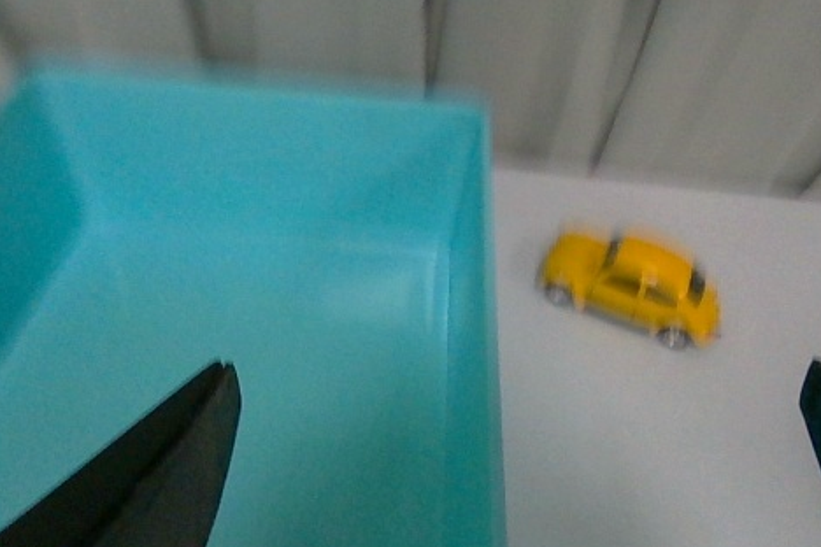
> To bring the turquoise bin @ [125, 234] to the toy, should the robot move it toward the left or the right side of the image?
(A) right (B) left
A
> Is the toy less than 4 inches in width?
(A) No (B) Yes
B
